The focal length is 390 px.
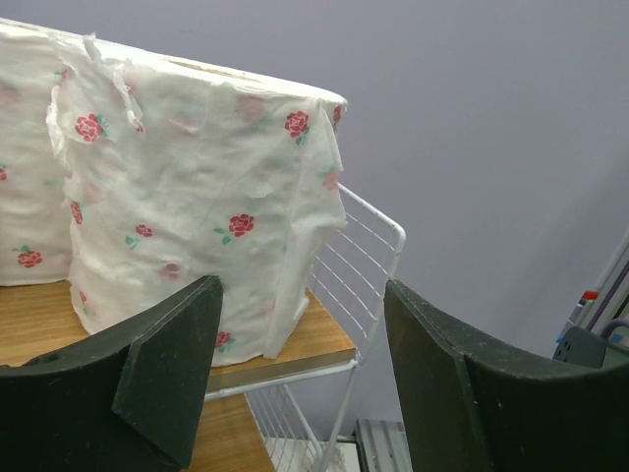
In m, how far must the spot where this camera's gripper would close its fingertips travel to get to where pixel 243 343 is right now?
0.035

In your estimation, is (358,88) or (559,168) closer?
(358,88)

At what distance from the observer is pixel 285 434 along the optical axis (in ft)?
2.014

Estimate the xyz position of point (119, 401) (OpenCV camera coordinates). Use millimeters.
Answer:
(-36, 29, 70)

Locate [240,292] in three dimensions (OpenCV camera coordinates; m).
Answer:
(-0.028, 0.019, 0.143)

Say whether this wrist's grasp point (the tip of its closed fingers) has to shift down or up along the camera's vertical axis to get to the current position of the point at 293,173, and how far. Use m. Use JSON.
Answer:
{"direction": "up", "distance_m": 0.041}

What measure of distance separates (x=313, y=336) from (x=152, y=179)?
0.116 meters

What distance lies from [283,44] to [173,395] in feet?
1.229

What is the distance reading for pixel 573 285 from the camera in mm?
588

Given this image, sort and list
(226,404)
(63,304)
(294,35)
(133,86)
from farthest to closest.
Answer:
(294,35)
(226,404)
(63,304)
(133,86)

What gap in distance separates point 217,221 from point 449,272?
469mm

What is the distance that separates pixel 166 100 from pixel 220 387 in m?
0.119

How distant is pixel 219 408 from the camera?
0.336m

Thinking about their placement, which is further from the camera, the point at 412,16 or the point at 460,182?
the point at 460,182

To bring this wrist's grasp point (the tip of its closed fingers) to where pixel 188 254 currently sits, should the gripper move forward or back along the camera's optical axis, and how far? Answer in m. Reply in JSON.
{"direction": "back", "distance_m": 0.022}

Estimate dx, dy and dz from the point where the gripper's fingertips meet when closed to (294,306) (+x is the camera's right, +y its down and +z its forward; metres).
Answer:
(-0.003, 0.008, 0.007)

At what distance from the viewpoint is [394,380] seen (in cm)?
62.9

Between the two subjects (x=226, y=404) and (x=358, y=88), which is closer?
(x=226, y=404)

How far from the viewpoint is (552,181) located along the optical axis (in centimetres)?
50.0

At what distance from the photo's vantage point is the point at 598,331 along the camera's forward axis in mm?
555

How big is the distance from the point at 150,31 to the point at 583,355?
19.70 inches

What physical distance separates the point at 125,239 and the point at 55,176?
78mm

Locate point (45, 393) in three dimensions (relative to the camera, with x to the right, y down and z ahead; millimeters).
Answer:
(-36, 20, 50)

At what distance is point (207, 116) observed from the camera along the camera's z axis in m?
0.109

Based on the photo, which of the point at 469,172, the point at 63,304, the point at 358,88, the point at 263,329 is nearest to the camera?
the point at 263,329

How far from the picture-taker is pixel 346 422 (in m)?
0.648

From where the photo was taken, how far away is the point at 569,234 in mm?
543
